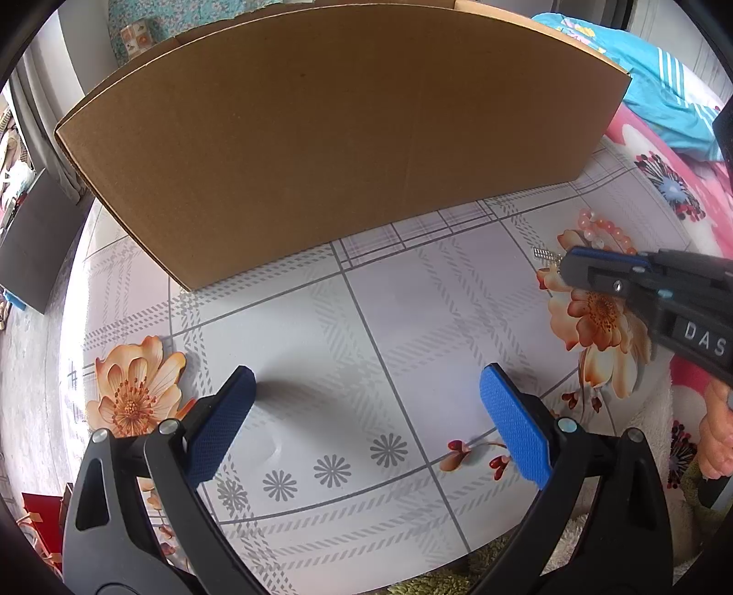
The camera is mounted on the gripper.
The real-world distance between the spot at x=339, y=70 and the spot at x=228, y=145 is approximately 0.043 m.
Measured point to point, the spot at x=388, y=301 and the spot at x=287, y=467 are 0.089 m apart.
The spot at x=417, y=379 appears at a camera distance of 0.116 m.
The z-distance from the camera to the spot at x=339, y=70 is 0.065 m.
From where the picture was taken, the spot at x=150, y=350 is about 0.118 m away.
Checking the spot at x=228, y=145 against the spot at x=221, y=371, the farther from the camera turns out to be the spot at x=221, y=371.
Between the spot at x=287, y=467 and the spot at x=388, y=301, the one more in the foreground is the spot at x=287, y=467.
